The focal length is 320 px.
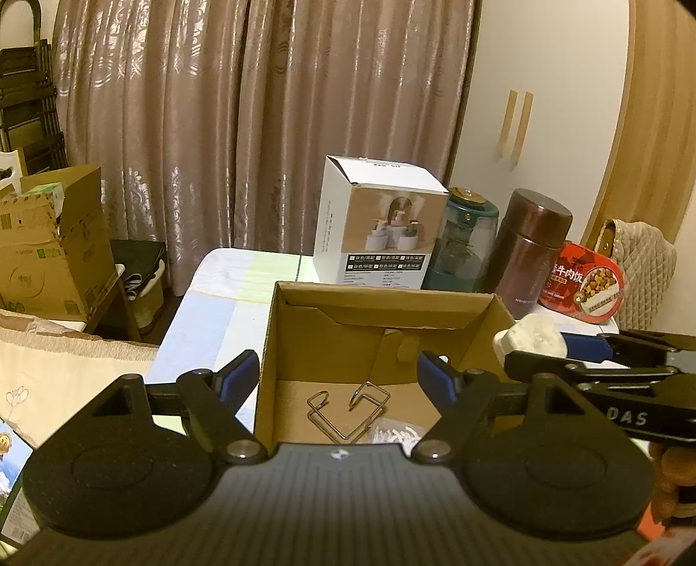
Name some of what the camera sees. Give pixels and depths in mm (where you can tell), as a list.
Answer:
- white product carton (378, 230): 388 mm
- red food tub (583, 283): 482 mm
- plug (533, 341): 183 mm
- bent wire clip (348, 409)
- teal glass jar (465, 244)
- open cardboard box (383, 294): 278 mm

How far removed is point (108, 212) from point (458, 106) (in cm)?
165.7

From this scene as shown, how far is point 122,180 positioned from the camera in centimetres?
119.5

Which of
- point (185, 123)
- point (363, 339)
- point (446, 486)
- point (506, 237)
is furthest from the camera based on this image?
point (185, 123)

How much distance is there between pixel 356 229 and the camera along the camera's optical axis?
1.246 ft

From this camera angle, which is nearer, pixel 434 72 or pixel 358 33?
pixel 358 33

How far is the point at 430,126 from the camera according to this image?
4.068ft

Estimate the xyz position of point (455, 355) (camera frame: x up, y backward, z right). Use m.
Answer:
(-0.087, -0.335, 0.127)

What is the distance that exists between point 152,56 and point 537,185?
146.1cm

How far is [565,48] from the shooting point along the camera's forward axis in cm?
52.6

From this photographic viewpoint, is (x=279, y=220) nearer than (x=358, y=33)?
No

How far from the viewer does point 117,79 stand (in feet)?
3.091

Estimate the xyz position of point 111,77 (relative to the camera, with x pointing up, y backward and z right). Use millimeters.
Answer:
(850, -928, -979)

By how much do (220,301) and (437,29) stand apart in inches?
51.74

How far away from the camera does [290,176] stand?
1.262m

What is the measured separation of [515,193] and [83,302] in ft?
3.455

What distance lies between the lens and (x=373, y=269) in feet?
1.382

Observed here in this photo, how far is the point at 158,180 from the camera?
1261 mm
